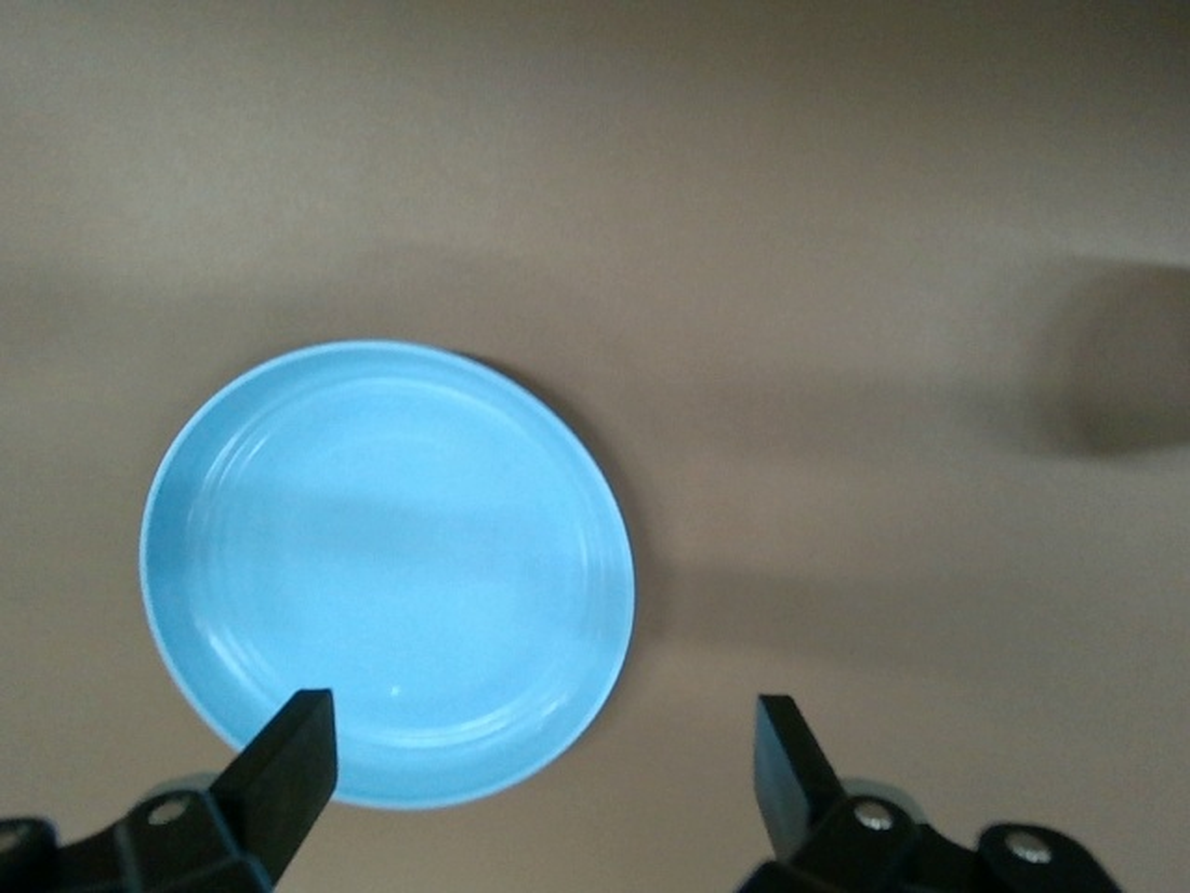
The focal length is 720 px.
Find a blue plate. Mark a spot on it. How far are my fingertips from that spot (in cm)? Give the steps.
Where the fingertips would meet: pixel (552, 711), depth ≈ 16.4 cm
Blue plate: pixel (378, 525), depth ≈ 30.1 cm
Forward = object depth - fingertip depth = 30.1 - 16.4 = 13.7 cm
Right of the fingertips ≈ -8.2 cm
Down from the fingertips ≈ -2.8 cm
Straight-line distance = √(forward² + right² + down²) = √(13.7² + (-8.2)² + (-2.8)²) = 16.2 cm
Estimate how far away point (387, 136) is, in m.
0.274
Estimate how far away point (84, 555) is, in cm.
31.3
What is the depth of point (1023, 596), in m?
0.304
